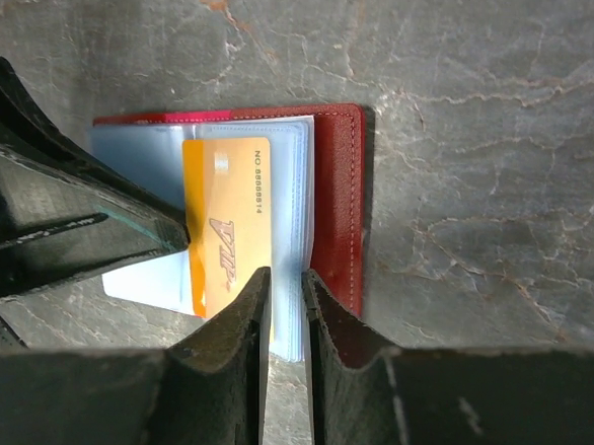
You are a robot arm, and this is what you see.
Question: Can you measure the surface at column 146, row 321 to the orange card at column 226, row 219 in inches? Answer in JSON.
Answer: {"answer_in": 4.3}

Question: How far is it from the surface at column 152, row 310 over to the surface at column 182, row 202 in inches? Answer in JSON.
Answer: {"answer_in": 3.2}

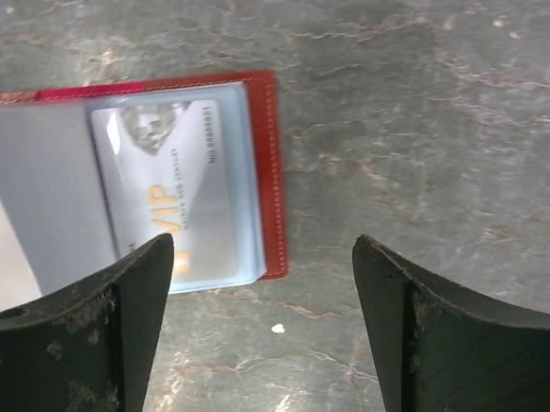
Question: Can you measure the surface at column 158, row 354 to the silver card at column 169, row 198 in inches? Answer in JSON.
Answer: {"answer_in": 3.9}

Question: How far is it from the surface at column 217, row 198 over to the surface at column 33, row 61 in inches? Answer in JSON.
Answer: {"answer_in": 3.9}

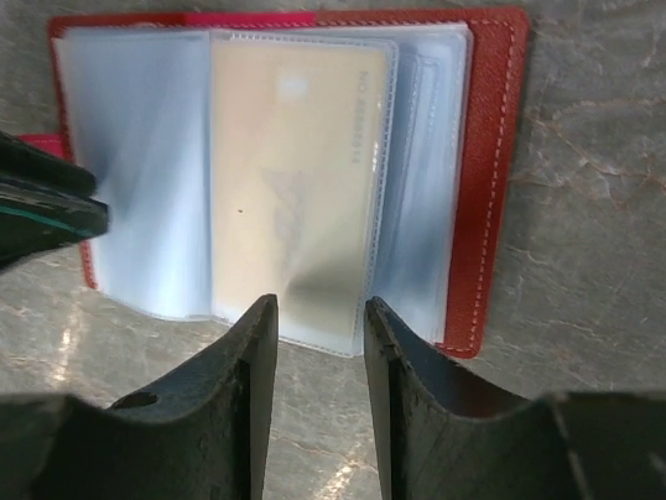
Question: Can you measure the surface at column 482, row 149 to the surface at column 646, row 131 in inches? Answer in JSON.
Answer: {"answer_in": 1.7}

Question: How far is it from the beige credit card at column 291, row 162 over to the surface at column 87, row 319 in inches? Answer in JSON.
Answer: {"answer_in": 5.1}

